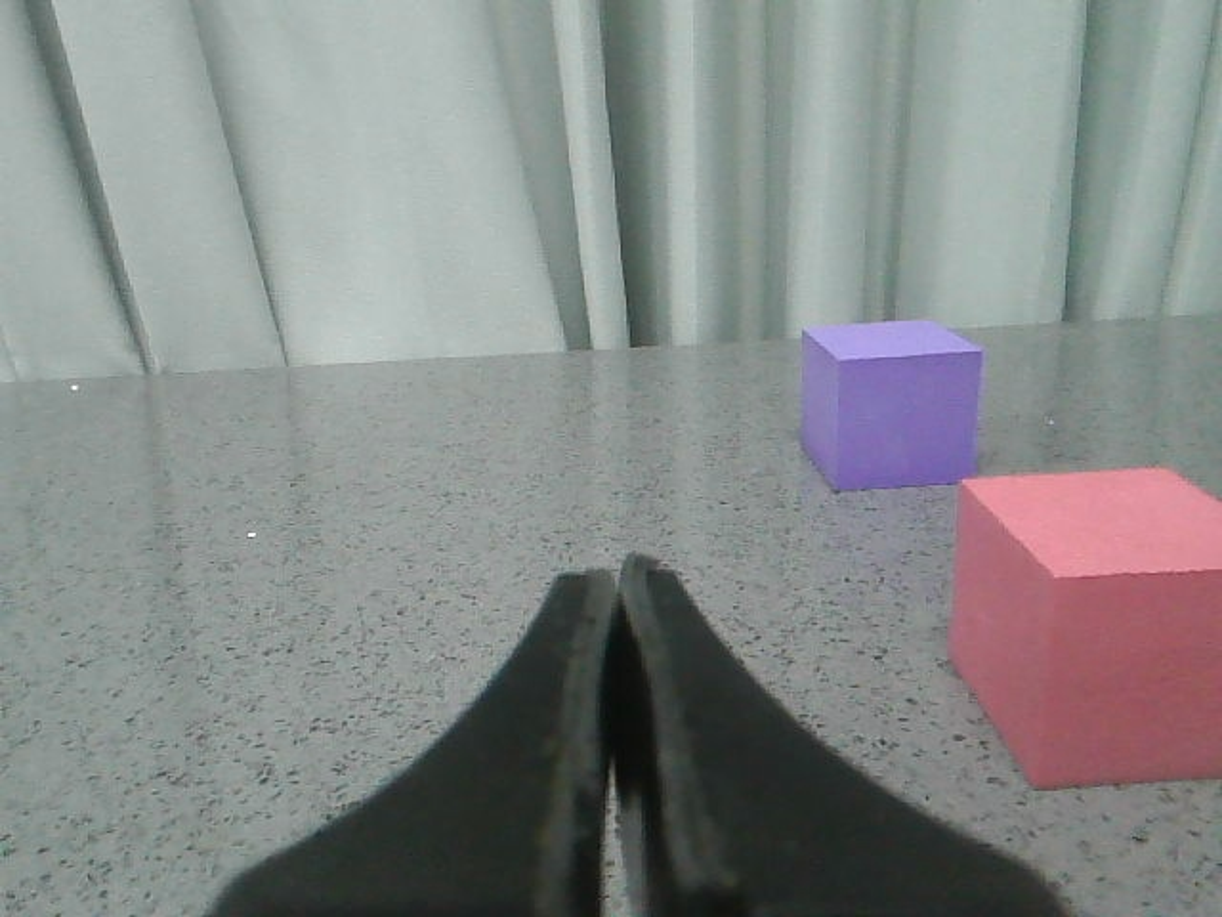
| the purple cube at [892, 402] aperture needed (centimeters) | 8.1 |
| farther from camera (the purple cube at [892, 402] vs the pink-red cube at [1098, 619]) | purple cube |
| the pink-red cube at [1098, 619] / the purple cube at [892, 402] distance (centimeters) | 18.5 |
